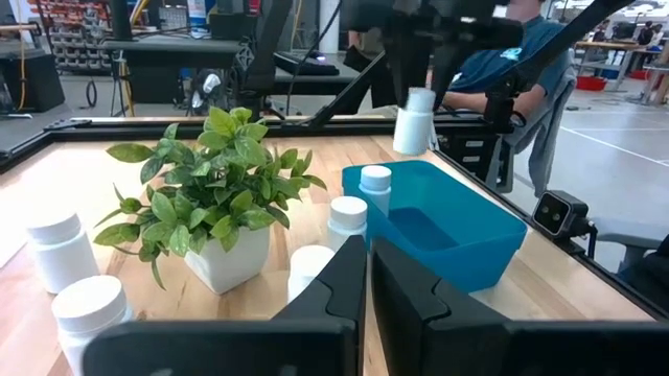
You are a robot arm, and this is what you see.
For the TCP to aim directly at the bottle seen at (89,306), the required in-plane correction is 6.1 inches left and 2.9 inches down.
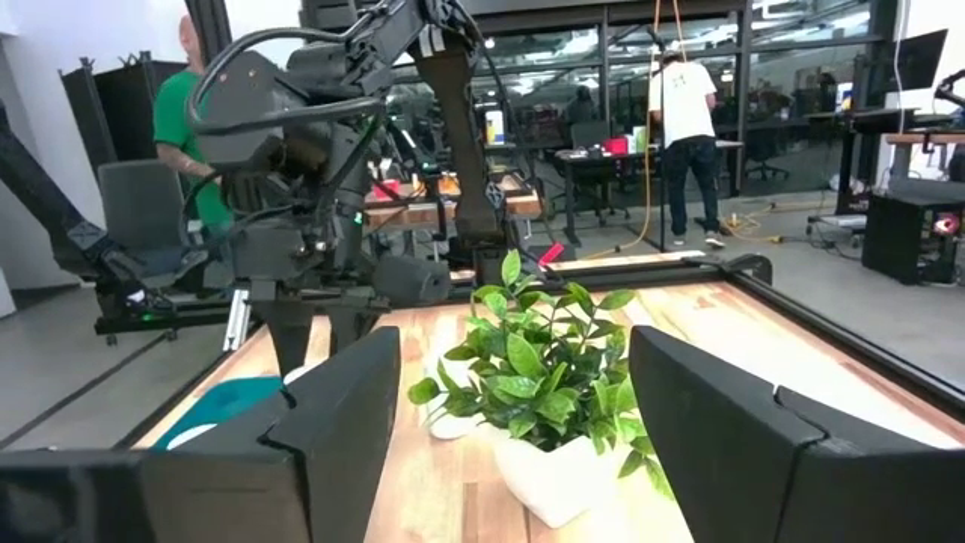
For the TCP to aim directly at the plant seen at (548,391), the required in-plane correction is 1.2 inches right and 4.7 inches down.
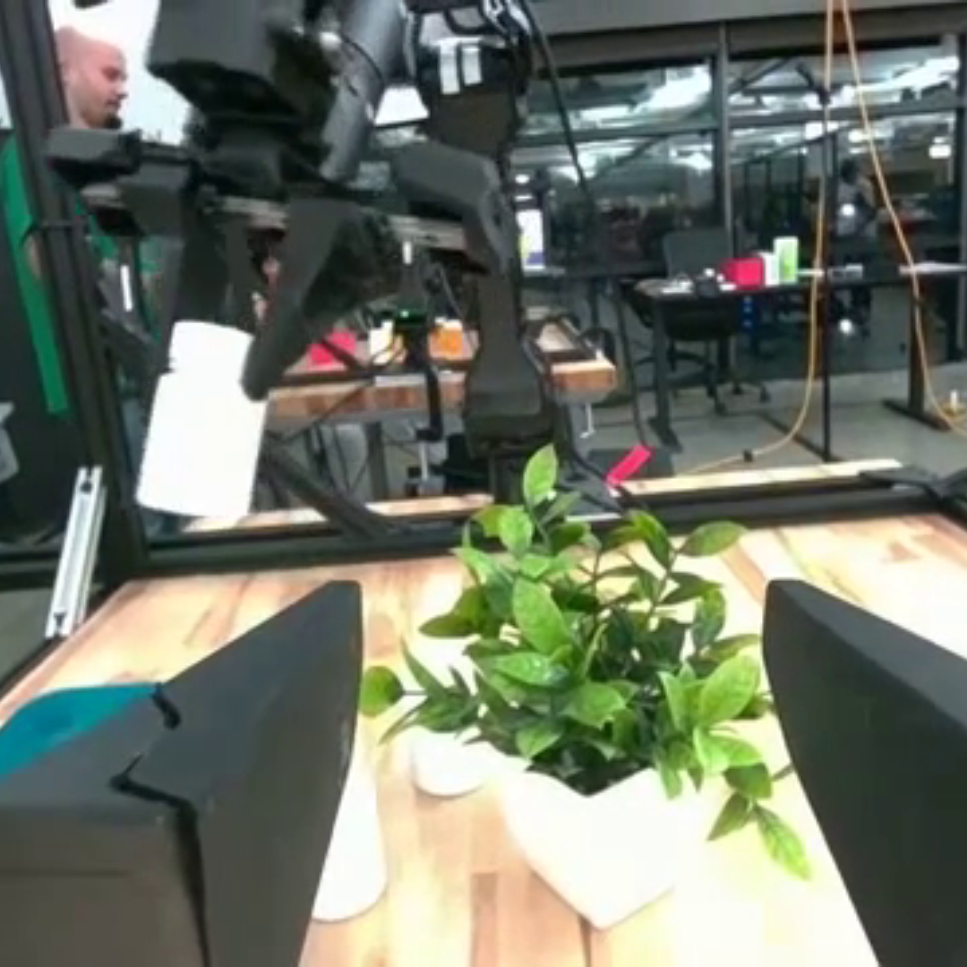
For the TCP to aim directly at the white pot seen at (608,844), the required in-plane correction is 1.1 inches right and 7.0 inches down.
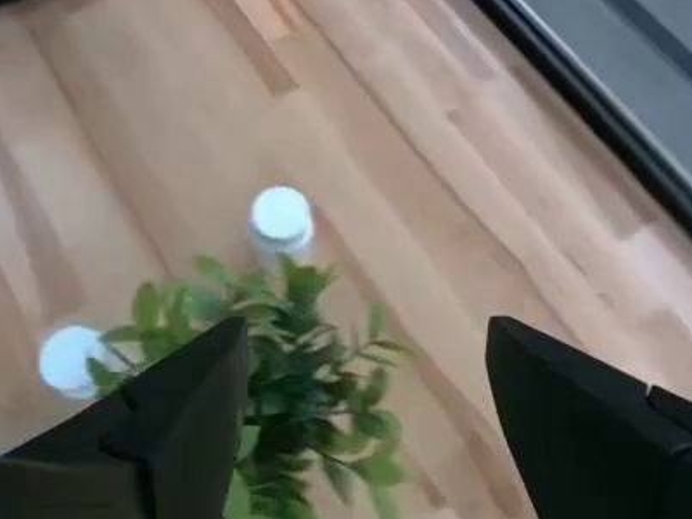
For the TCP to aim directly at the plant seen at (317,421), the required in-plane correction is 0.6 inches left and 4.6 inches down.
